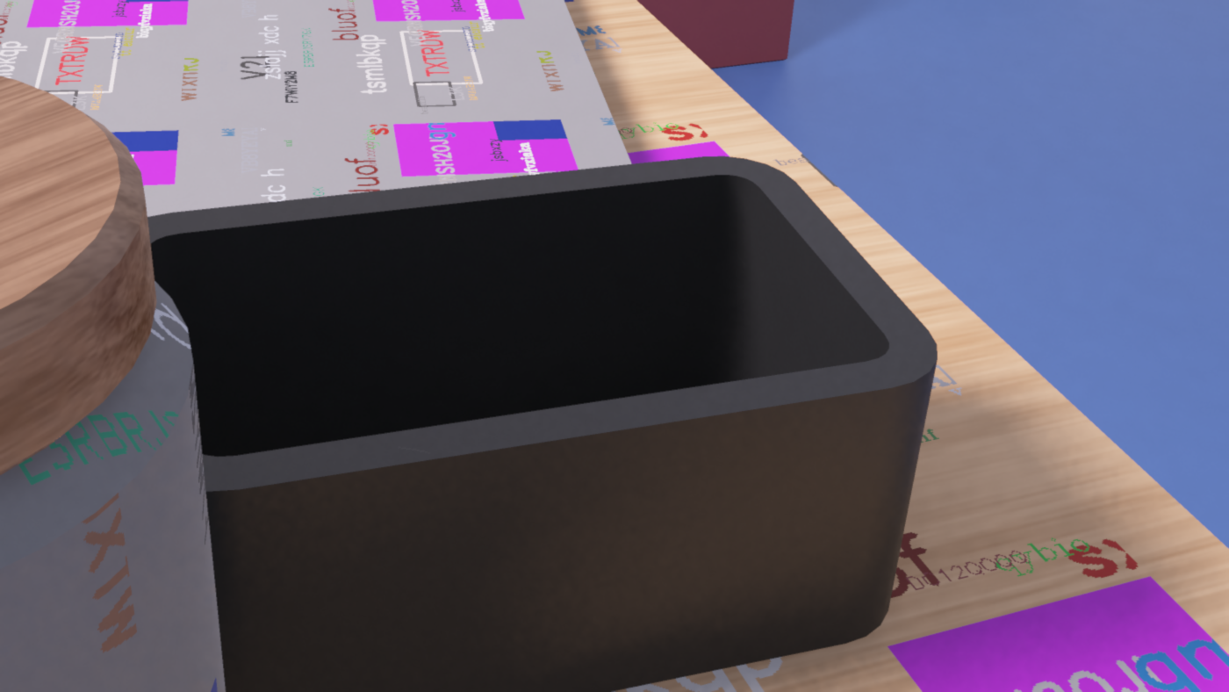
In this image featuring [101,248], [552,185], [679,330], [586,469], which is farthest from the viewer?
[679,330]

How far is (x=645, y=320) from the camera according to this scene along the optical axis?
33.5 centimetres

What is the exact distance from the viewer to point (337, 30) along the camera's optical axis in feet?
1.577

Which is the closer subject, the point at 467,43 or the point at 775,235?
the point at 775,235

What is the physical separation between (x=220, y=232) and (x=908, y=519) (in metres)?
0.140

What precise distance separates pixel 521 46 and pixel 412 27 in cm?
3.4

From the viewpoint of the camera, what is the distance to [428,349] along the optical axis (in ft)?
1.054

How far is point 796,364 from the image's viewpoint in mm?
312

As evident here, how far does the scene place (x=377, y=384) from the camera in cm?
32.2

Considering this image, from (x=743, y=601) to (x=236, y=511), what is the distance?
89 mm

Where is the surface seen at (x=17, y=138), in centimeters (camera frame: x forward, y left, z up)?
(15.7, 5.6, 2.0)

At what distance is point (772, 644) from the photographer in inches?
11.29

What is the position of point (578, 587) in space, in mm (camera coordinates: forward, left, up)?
(264, 6, -38)

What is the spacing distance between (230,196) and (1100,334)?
67.55 inches

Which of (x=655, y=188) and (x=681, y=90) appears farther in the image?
(x=681, y=90)

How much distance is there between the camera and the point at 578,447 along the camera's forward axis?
0.816ft

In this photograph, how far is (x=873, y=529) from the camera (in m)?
0.280
